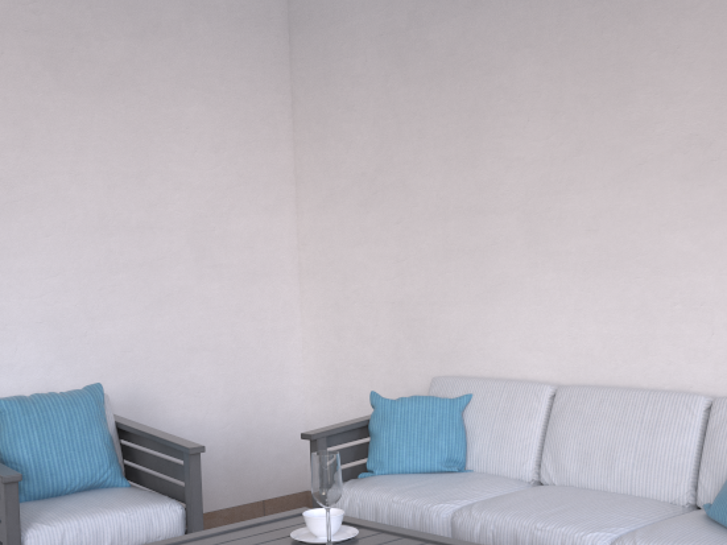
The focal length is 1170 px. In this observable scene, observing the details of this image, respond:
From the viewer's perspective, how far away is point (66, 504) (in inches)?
171

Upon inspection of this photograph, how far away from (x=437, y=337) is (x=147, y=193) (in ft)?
4.87

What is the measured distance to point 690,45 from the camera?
4282 mm

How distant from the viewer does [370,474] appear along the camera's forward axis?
185 inches

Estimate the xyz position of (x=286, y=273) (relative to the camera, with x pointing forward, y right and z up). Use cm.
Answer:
(592, -39, -1)

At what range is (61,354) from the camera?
199 inches

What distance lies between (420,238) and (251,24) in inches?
56.0

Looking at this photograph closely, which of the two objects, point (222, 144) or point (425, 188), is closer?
point (425, 188)

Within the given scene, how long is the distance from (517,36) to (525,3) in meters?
0.14

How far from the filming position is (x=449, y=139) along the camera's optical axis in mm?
5168

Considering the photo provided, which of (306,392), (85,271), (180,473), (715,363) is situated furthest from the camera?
(306,392)

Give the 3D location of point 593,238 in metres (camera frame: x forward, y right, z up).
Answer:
(4.63, 0.90, 0.14)

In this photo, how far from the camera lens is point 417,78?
5297mm

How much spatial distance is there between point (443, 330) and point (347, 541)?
1.94 metres

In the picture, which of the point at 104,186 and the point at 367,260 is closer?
the point at 104,186

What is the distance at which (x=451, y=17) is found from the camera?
5128mm

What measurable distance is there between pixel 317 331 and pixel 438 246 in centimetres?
95

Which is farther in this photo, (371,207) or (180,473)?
(371,207)

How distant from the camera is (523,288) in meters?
4.90

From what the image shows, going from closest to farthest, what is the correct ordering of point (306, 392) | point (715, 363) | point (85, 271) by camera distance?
point (715, 363), point (85, 271), point (306, 392)

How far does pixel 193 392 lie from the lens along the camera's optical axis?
5.52 meters

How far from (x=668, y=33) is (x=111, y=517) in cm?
271

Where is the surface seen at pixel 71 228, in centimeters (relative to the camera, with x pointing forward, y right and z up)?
(510, -128, 19)
